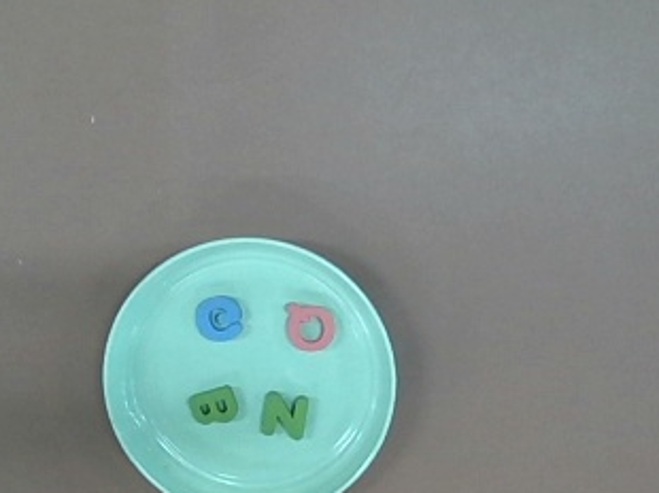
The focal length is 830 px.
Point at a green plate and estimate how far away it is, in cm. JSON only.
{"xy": [247, 355], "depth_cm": 57.1}
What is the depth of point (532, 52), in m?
0.53
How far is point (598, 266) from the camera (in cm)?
55.5
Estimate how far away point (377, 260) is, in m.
0.56
